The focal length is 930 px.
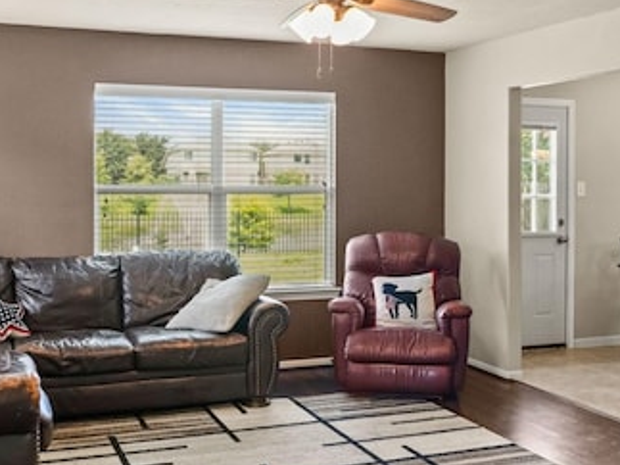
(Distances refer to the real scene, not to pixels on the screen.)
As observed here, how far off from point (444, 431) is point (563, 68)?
242cm

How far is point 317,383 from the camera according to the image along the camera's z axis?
6.28m

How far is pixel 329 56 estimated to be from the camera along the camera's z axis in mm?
6936

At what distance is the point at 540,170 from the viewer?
774 cm

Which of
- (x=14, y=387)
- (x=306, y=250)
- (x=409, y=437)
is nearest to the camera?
(x=14, y=387)

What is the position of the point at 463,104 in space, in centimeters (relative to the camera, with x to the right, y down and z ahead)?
(115, -95, 704)

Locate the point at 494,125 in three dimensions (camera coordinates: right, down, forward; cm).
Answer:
(130, -75, 663)

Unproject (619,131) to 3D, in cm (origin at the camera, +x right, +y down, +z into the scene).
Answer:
(260, -84, 789)

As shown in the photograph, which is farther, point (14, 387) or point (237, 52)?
point (237, 52)

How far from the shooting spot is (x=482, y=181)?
6793mm

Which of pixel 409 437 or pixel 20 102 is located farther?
pixel 20 102

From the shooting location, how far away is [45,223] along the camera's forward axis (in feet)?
20.4

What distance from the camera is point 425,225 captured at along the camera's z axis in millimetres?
7246

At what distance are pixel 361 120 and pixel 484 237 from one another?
1.27m

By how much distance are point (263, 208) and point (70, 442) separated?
259cm

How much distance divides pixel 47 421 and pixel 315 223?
12.0 ft

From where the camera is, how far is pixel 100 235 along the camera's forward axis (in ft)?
21.1

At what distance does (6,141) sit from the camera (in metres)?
6.11

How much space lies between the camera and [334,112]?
275 inches

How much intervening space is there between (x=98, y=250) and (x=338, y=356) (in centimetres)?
183

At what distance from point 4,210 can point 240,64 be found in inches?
74.9

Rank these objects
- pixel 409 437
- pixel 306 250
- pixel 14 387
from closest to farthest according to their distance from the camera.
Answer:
pixel 14 387 → pixel 409 437 → pixel 306 250
